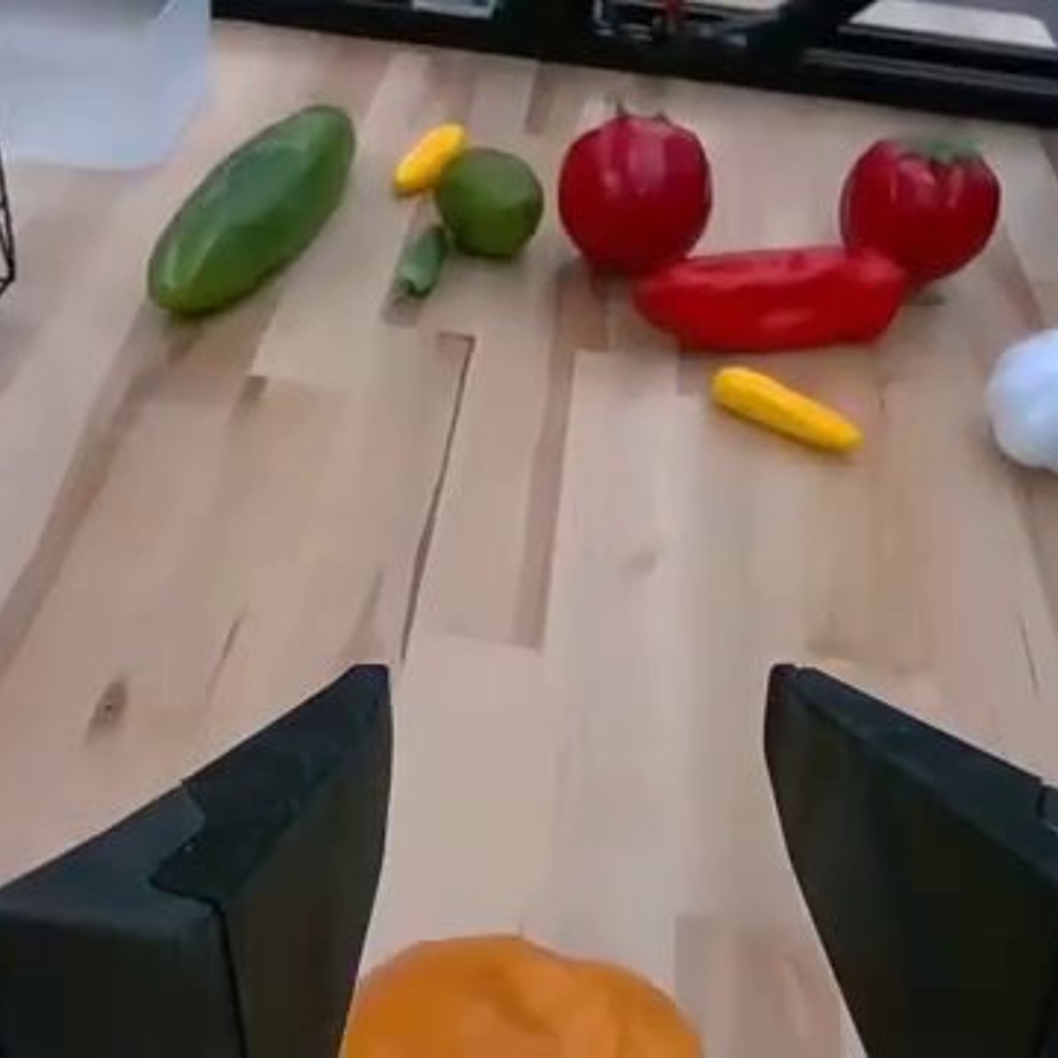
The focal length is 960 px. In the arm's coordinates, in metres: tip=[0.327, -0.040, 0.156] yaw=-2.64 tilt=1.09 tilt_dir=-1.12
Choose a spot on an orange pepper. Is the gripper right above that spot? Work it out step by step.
Orange pepper: pixel (518, 1003)
Where the gripper would land: (491, 1005)
Offset right in the image ≈ 0.005 m
Offset up in the image ≈ 0.001 m
Image right, in the arm's axes = (cos(yaw), sin(yaw)) = (cos(-2.64), sin(-2.64)) = (-0.877, -0.481)
Image up, in the arm's axes = (-sin(yaw), cos(yaw)) = (0.481, -0.877)
Move = offset right × image right + offset up × image up = 0.005 × (-0.877, -0.481) + 0.001 × (0.481, -0.877) = (-0.004, -0.003) m
Goal = tip + move = (0.327, -0.040) + (-0.004, -0.003) = (0.323, -0.043) m
Distance to move = √((-0.004)² + (-0.003)²) = 0.005 m
Lined up (within 0.02 m)? 0.005 < 0.02, so yes
